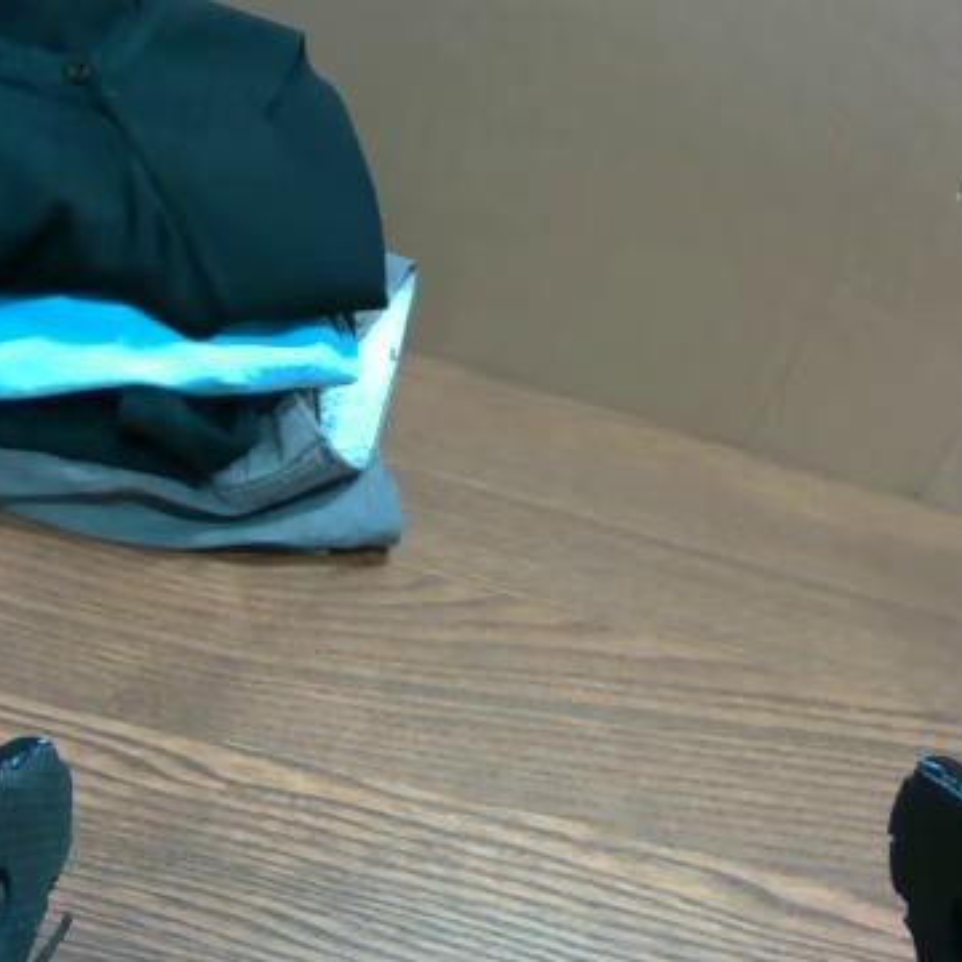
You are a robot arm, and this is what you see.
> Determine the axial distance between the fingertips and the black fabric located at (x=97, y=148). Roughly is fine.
approx. 26 centimetres
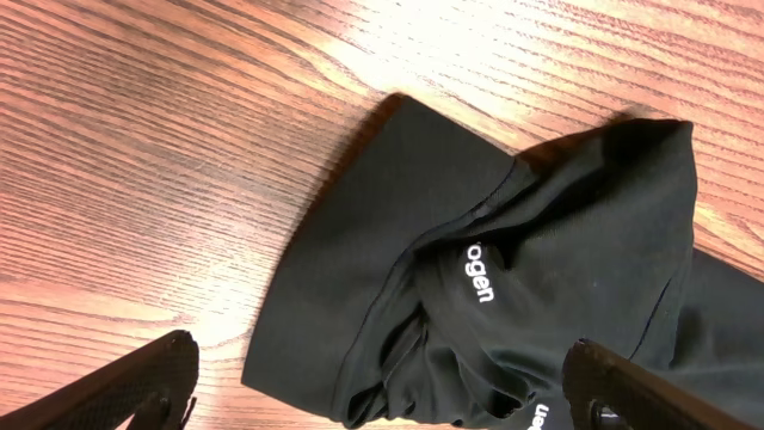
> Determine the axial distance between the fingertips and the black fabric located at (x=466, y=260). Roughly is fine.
approx. 9 centimetres
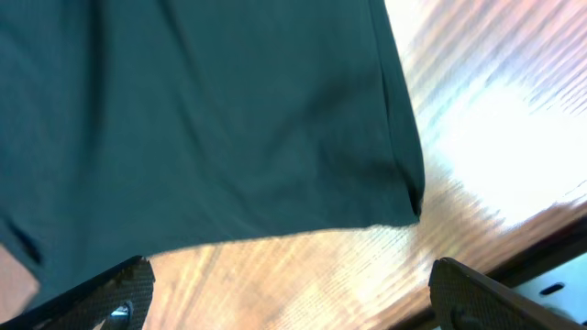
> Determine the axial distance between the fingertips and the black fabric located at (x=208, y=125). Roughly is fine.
approx. 16 centimetres
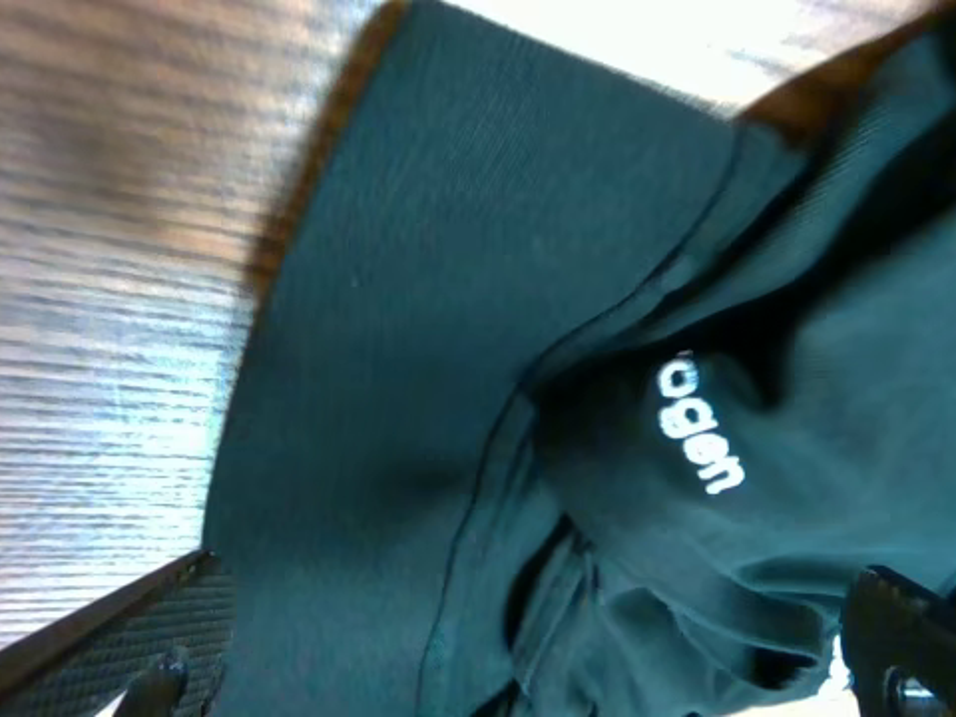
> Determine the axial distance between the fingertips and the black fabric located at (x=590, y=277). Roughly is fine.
approx. 4 centimetres
